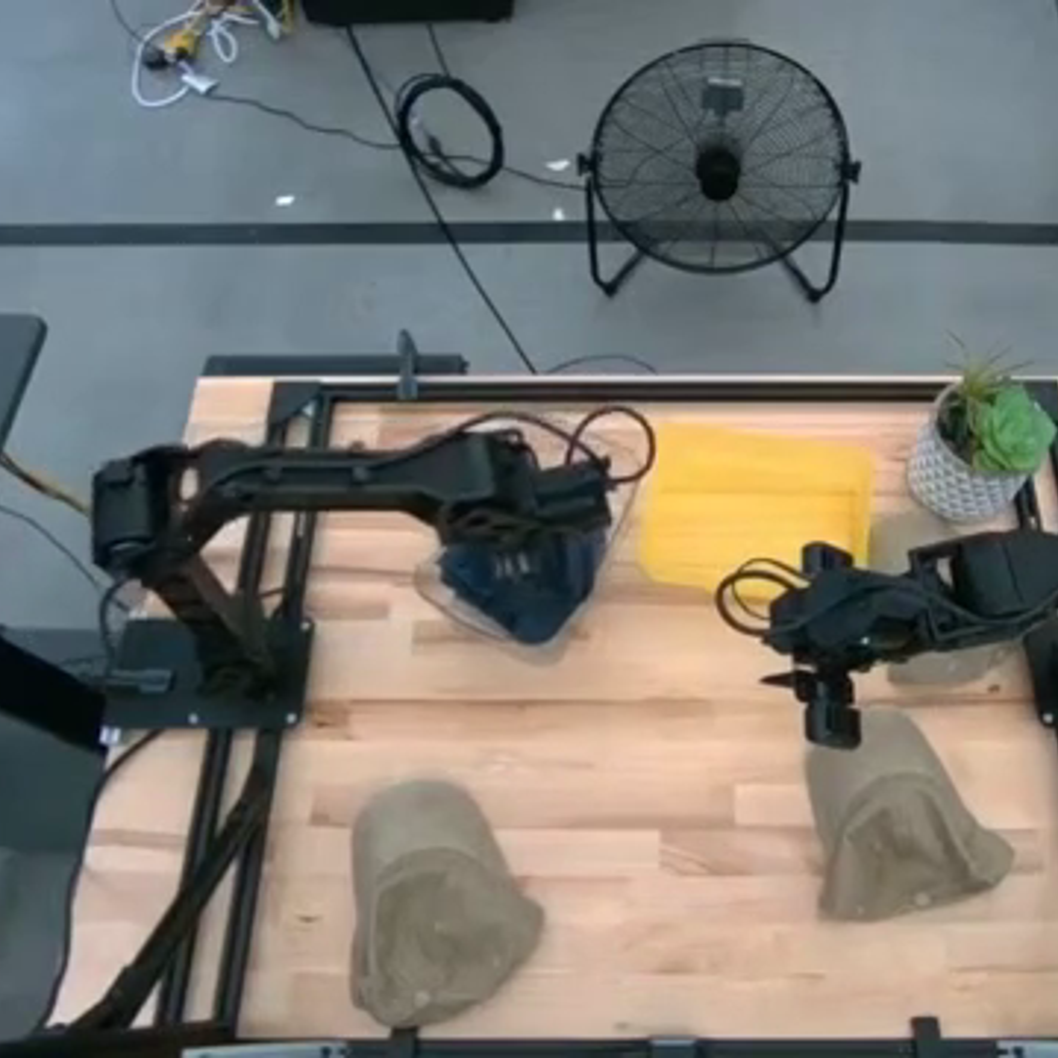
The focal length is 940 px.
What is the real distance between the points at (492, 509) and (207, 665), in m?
0.367
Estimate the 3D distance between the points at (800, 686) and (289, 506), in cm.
44.5
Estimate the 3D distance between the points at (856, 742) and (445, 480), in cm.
40.6
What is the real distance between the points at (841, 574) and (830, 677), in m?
0.147
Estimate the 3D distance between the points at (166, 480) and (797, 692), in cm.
53.5
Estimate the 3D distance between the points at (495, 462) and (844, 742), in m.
0.373
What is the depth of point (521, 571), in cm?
92.2
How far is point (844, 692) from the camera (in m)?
0.813
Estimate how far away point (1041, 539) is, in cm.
69.6
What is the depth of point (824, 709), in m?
0.785
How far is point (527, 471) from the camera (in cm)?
79.9
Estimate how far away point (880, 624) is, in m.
0.691
